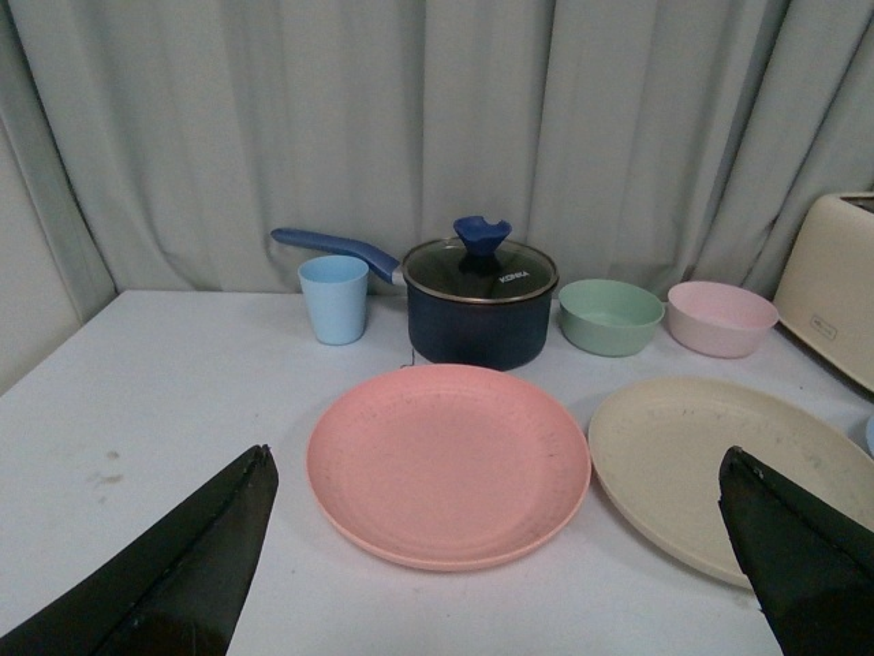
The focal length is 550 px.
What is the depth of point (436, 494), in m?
0.430
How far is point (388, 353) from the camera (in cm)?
61.0
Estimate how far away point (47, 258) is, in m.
0.596
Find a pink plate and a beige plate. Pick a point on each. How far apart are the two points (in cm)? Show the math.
Pink plate: pixel (448, 462), depth ≈ 46.1 cm
Beige plate: pixel (669, 458), depth ≈ 46.1 cm
Gap across the image ≈ 18.8 cm
Depth gap = 46.1 − 46.1 = 0.0 cm
Total distance = √(gap across the image² + depth gap²) = √(18.8² + 0.0²) = 18.8 cm
